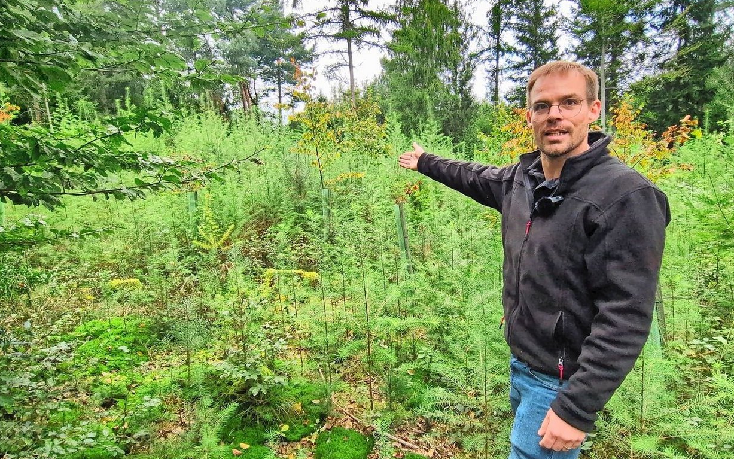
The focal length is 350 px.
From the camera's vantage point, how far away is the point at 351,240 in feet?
12.5

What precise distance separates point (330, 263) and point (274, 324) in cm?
89

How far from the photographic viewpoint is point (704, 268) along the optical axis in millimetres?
4064

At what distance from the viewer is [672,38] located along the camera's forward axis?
18.8 meters

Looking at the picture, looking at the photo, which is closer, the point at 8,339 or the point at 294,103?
the point at 8,339

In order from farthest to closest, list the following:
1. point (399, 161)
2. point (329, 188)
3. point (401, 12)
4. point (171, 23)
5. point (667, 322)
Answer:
point (401, 12)
point (329, 188)
point (667, 322)
point (399, 161)
point (171, 23)

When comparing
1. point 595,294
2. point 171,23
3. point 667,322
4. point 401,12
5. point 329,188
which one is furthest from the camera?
point 401,12

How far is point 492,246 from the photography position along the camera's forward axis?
3.46m

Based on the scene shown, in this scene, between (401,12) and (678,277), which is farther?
(401,12)

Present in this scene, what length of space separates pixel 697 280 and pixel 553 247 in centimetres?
365

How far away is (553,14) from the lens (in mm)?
18640

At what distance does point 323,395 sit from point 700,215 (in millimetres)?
3355

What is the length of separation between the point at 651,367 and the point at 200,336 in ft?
10.9

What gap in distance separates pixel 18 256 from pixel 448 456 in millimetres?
5623

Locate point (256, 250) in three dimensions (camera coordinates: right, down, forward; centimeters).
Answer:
(-170, 32, 536)

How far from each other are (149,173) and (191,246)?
114 inches

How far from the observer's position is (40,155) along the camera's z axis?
1.61 metres

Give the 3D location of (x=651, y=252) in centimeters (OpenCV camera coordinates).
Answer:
(91, 7, 114)

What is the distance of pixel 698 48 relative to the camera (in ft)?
57.1

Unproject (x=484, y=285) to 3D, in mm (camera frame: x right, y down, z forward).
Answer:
(962, 459, 2896)

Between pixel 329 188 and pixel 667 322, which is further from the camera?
pixel 329 188

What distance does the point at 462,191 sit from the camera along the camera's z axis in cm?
219

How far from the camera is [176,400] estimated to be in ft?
9.55
